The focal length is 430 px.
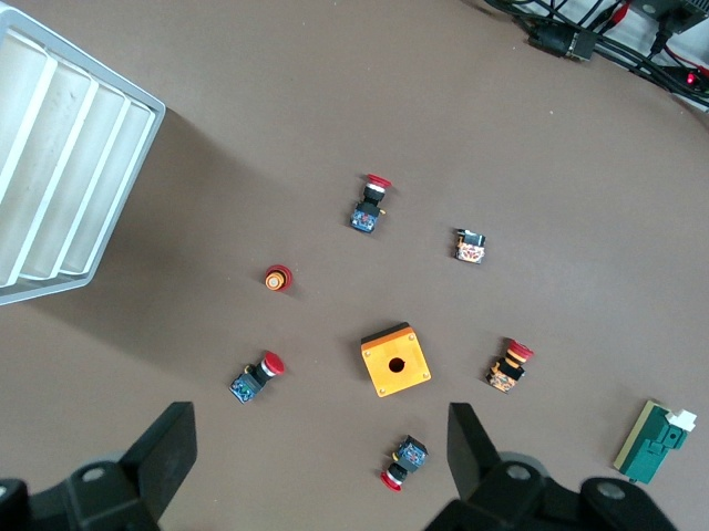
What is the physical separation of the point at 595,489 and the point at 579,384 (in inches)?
25.71

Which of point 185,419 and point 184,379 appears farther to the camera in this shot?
point 184,379

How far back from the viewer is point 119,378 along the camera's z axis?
0.65 meters

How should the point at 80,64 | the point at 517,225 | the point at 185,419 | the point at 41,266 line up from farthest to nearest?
the point at 517,225 > the point at 41,266 > the point at 80,64 > the point at 185,419

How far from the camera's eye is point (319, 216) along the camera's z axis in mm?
627

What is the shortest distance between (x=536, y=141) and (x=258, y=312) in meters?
0.48

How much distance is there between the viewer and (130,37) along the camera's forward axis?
1.944 ft

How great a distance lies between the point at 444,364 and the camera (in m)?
0.66

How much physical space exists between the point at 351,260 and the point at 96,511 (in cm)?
55.3

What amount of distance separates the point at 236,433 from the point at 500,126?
608 millimetres

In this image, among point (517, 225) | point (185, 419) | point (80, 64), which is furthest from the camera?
point (517, 225)

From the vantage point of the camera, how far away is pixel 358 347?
0.65 meters

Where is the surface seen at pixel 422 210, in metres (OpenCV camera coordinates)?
(0.095, -0.088, 0.630)

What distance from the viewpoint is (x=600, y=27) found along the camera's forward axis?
602mm

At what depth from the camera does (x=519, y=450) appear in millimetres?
678

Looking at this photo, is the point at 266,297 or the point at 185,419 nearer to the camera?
the point at 185,419

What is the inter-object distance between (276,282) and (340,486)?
34.6 centimetres

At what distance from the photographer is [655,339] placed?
26.08 inches

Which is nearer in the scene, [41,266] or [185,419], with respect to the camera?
[185,419]

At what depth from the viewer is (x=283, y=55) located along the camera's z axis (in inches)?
23.63

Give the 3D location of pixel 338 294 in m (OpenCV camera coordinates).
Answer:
(-0.028, 0.036, 0.641)

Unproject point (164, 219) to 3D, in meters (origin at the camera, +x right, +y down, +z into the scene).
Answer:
(-0.281, -0.074, 0.623)

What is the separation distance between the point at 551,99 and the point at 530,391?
0.44 meters
